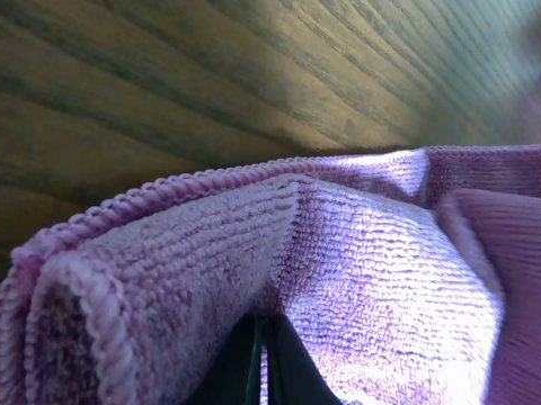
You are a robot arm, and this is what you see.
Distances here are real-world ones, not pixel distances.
Measured point to point, point (510, 197) and point (455, 379) are 0.066 m apart.
The estimated depth of point (481, 201) from the camera is 0.135 m.
The camera depth at point (147, 255) is 0.062 m.
From where the picture was taken, point (480, 116) is about 0.196 m away.
In camera coordinates, point (510, 197) has a depth of 0.131 m.
